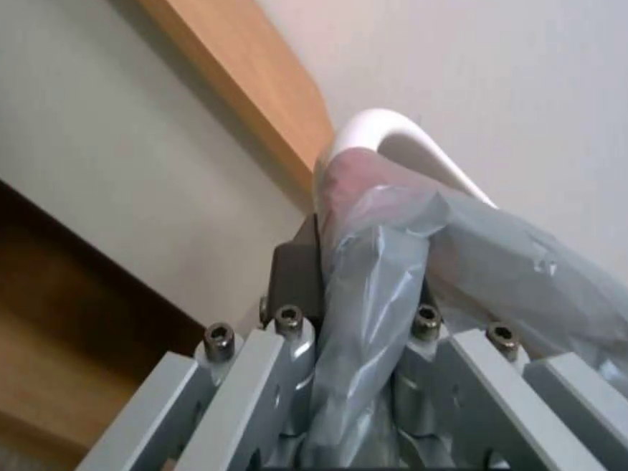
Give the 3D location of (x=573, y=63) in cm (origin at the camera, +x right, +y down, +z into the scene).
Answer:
(45.7, -22.7, 62.3)

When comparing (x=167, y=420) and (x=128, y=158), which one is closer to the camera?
(x=167, y=420)

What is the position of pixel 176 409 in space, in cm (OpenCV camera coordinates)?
(-3.0, 2.8, 7.5)

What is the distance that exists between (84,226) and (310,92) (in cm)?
30.3

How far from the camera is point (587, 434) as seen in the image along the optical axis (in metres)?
0.071

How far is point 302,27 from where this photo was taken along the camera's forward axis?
0.532 m

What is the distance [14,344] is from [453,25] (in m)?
0.689

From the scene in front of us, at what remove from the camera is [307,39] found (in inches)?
21.28

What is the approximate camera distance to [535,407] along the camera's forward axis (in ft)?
0.223

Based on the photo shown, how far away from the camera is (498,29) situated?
0.577m

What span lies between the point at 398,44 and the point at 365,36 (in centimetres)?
5.6

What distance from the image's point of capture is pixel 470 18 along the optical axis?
0.564 meters

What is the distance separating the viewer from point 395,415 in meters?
0.100

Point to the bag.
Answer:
[368,289]

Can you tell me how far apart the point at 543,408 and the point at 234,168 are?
225 mm

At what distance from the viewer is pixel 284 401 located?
0.287ft

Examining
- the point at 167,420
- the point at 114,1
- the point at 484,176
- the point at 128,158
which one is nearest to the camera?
the point at 167,420

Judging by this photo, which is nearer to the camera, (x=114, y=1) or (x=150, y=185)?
(x=114, y=1)
